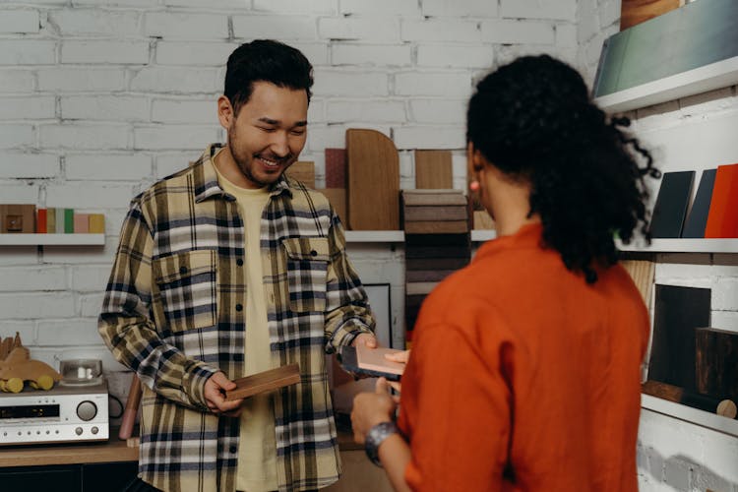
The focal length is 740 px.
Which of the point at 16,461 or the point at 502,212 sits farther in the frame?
the point at 16,461

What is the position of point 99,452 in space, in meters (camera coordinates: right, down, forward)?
(-0.78, 0.60, 2.14)

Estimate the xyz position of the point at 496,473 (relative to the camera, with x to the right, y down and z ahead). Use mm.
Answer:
(150, 269, 873)

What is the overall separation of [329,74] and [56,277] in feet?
3.79

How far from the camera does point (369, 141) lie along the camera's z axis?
2.52 meters

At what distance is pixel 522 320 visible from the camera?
851 millimetres

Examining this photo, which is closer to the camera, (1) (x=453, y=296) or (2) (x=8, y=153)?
(1) (x=453, y=296)

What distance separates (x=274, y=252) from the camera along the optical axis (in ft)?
5.79

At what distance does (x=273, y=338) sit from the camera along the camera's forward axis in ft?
5.62

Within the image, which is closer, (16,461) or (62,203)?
(16,461)

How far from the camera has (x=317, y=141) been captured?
8.50 ft

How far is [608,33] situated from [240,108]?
1400 mm

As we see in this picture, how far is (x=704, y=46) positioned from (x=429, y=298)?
136cm

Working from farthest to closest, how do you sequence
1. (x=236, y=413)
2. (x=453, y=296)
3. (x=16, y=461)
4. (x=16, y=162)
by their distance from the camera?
(x=16, y=162) → (x=16, y=461) → (x=236, y=413) → (x=453, y=296)

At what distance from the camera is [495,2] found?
268 cm

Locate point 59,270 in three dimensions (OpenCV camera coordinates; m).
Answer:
(-1.04, 0.08, 2.48)

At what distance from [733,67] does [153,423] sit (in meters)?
1.57

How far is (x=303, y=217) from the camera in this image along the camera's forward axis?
1837 millimetres

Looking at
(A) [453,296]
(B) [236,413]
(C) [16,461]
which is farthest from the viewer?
(C) [16,461]

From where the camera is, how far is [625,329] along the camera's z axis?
3.05ft

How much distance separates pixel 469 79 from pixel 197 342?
4.94 feet

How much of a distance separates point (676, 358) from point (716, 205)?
438 mm

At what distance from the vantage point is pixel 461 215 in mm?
2475
